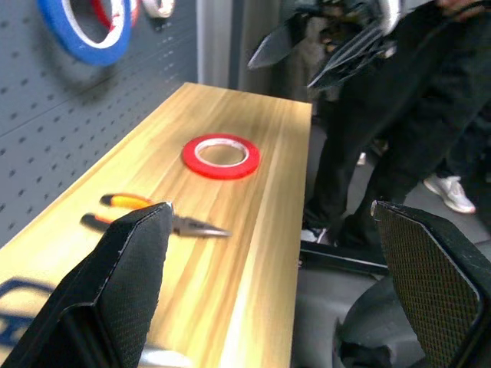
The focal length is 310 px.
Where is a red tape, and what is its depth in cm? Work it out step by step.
Pixel: (238, 170)
Edge pixels: (182, 156), (259, 156)
Size in the image = 259 - 182 = 77 px
Physical size ≈ 11.4 cm
Depth = focal length * physical size / size in the image = 310 * 11.4 / 77 = 45.9 cm
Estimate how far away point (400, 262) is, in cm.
8.6
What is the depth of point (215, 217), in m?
0.361
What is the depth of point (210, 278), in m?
0.296
